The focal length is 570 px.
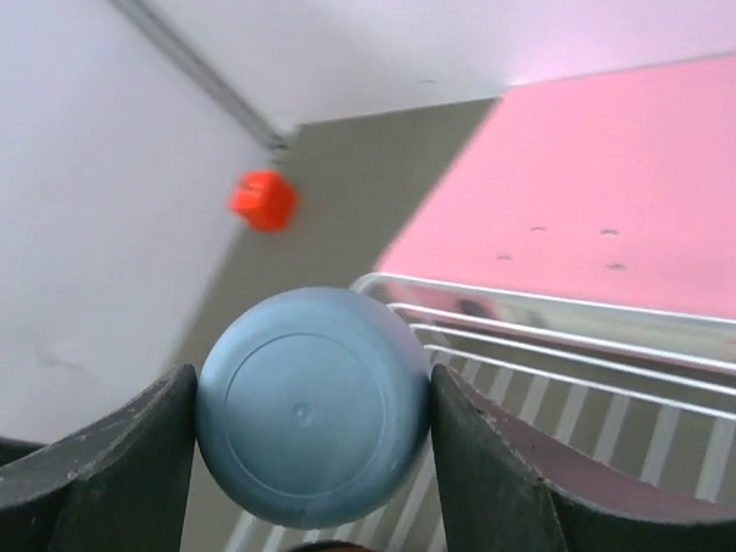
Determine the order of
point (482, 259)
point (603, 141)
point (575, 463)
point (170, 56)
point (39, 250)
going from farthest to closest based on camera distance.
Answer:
1. point (170, 56)
2. point (39, 250)
3. point (603, 141)
4. point (482, 259)
5. point (575, 463)

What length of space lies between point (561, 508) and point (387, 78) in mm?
704

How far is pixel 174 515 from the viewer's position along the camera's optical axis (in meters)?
0.11

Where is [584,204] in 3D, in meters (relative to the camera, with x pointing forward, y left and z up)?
(0.447, -0.166, 0.055)

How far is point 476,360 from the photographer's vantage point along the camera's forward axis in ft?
1.61

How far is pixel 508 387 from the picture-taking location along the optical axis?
46.2 cm

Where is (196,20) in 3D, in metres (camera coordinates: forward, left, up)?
(0.778, 0.239, 0.354)

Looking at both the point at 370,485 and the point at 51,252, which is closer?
the point at 370,485

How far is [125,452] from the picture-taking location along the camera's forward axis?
0.09 meters

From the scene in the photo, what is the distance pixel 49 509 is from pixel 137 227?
0.80 meters

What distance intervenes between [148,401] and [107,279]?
0.74 metres

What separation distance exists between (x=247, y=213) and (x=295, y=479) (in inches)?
26.10

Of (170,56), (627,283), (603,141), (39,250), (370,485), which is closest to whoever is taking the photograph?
(370,485)

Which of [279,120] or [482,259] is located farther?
[279,120]

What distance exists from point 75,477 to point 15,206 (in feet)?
2.44

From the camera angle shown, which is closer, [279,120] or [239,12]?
[239,12]

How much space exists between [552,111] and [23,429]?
75.5 cm

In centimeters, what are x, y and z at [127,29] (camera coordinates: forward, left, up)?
(75.9, 32.9, 33.7)

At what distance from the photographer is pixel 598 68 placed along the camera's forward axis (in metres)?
0.57

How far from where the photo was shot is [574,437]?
1.355ft

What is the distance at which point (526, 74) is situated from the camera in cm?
61.4

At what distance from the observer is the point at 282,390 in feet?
0.42

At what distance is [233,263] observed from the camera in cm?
80.4
